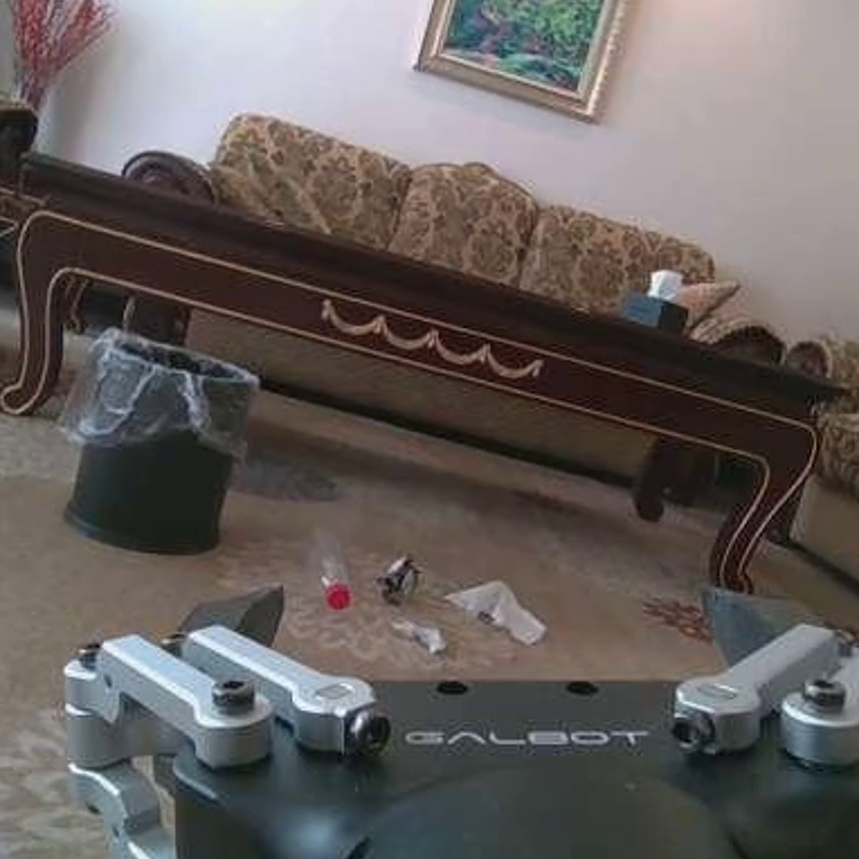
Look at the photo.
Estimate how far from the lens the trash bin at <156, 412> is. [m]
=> 1.185 m
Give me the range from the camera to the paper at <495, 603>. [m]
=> 1.334 m
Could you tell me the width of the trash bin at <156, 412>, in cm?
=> 24.1 cm
